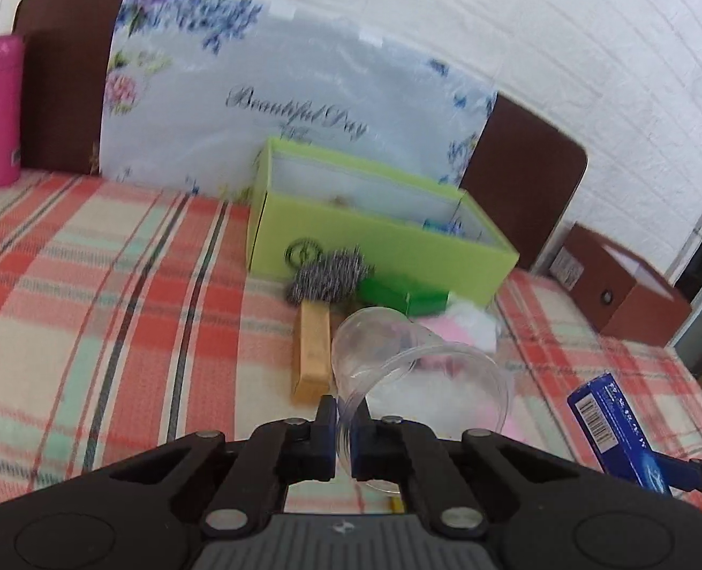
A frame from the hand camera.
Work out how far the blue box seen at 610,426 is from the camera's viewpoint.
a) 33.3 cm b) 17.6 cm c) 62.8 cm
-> b
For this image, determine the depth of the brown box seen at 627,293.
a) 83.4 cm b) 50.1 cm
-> b
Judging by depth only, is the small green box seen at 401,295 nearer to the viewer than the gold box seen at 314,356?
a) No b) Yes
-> a
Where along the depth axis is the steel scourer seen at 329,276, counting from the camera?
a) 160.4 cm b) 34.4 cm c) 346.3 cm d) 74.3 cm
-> b
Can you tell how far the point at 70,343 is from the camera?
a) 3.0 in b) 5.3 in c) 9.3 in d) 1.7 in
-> c
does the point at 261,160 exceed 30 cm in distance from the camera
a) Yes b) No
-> a
